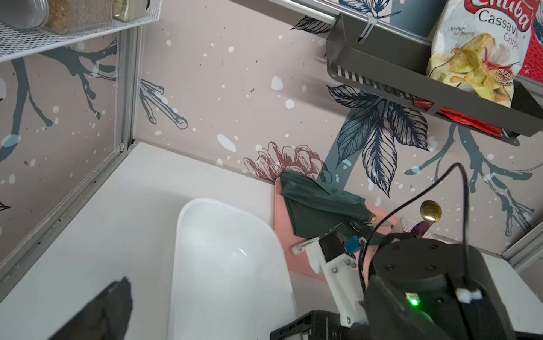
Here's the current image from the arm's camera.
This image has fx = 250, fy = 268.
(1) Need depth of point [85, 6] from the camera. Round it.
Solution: approximately 23cm
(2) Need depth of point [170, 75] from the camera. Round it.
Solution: approximately 59cm
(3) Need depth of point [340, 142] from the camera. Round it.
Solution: approximately 71cm
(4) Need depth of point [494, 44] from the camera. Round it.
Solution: approximately 45cm
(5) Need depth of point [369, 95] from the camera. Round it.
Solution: approximately 64cm
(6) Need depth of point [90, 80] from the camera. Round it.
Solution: approximately 46cm
